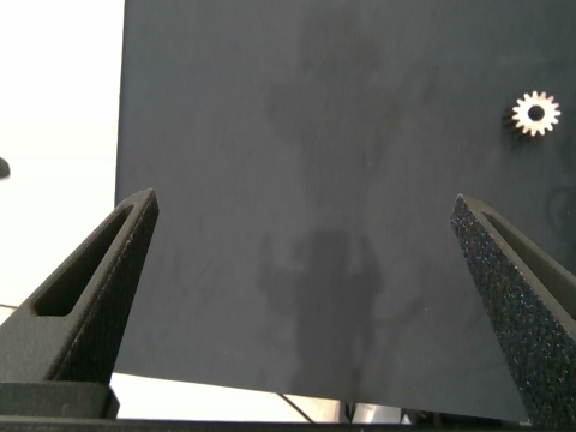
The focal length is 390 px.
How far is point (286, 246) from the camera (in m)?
0.429
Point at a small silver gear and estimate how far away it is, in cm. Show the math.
Pixel: (538, 113)
Edge pixels: (515, 114), (559, 114)
Size in pixels = 559 - 515 = 44 px
Real size ≈ 4.0 cm
Distance from the camera = focal length × real size / size in pixels = 390 × 4.0 / 44 = 35.5 cm
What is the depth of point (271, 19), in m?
0.431
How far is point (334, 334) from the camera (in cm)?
42.1
